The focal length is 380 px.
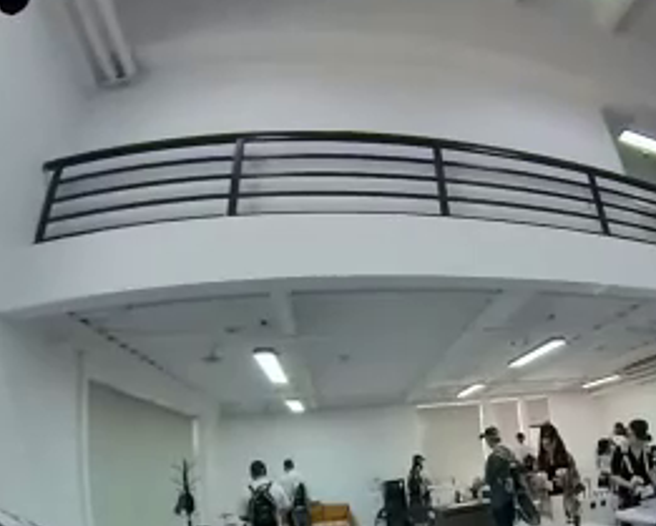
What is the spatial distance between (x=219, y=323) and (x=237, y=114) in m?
1.81

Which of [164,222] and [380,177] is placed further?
[380,177]

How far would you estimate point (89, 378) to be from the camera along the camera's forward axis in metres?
3.45

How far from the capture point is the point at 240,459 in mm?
5910

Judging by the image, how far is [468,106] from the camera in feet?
11.86

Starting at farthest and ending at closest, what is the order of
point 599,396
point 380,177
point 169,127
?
point 599,396 → point 169,127 → point 380,177

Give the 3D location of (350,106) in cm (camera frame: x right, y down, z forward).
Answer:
(15.5, -137.7, 353.7)

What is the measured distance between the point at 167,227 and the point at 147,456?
3271 mm

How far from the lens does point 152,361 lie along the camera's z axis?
4.54 metres

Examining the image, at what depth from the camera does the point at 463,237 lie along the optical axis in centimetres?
258.7

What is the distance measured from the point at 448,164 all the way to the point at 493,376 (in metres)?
3.36

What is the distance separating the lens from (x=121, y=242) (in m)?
2.63

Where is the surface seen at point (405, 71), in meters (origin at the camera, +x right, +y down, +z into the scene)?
(0.657, -1.887, 3.783)

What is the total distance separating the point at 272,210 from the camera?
9.703ft

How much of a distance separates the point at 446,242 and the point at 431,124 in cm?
143.6

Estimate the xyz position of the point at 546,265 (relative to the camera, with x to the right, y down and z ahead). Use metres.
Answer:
(1.543, -0.067, 2.511)

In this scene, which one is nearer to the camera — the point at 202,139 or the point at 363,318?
the point at 202,139

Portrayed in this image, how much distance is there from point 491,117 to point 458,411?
4324 mm

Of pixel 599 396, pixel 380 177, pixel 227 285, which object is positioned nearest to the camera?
pixel 227 285

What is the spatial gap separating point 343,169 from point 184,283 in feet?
4.65

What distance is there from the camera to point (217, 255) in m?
2.55

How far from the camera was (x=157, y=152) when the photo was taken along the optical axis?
3242 millimetres

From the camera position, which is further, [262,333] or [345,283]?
[262,333]
